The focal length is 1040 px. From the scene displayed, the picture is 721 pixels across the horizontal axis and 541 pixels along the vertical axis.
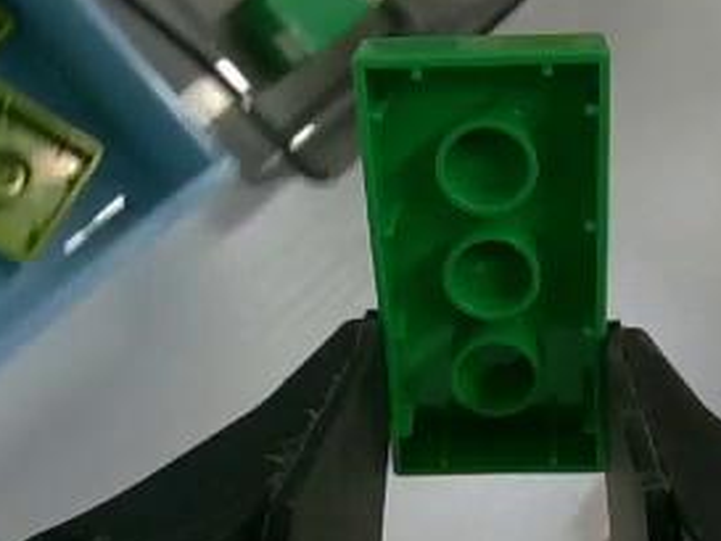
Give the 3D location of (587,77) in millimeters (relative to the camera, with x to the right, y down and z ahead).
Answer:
(29, -24, 128)

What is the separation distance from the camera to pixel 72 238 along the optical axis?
27.6 cm

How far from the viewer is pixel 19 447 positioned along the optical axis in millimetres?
277

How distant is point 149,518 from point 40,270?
0.654ft

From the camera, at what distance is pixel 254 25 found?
0.926ft

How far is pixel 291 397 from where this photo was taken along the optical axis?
117 mm

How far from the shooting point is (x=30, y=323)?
0.206 metres

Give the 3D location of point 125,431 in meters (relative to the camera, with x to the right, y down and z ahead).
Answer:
(-0.059, 0.041, 0.285)

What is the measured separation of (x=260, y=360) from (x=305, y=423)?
0.619 ft

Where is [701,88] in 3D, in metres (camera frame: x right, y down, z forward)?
(0.118, -0.063, 0.345)

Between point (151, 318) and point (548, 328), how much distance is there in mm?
163

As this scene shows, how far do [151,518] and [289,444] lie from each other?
20 millimetres

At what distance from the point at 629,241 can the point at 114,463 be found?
6.67 inches

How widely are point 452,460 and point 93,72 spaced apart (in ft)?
0.448

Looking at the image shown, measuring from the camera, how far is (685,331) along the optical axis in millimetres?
341

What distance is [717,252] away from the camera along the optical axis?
13.60 inches

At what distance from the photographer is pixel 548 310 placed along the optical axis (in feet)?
0.471

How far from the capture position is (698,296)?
34.3 cm
